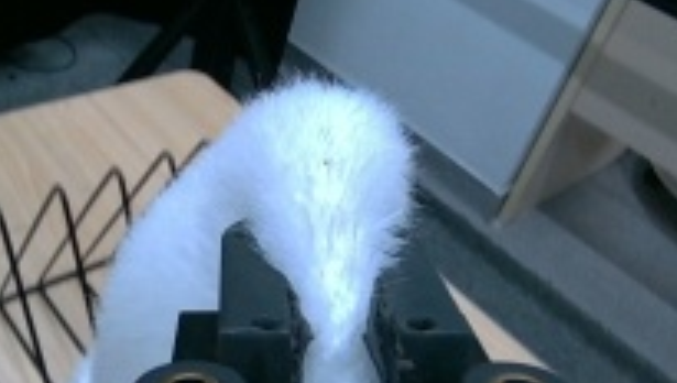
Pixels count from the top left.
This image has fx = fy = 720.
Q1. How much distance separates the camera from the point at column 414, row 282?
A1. Approximately 9.3 cm.

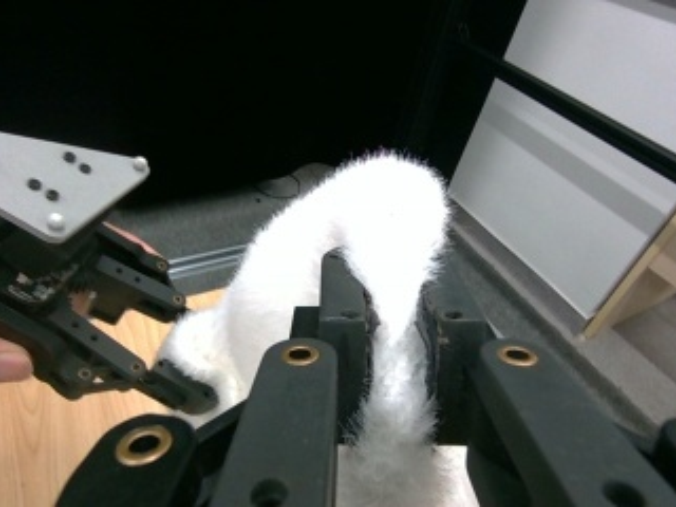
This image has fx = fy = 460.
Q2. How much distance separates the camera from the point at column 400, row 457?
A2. Approximately 8.3 cm.

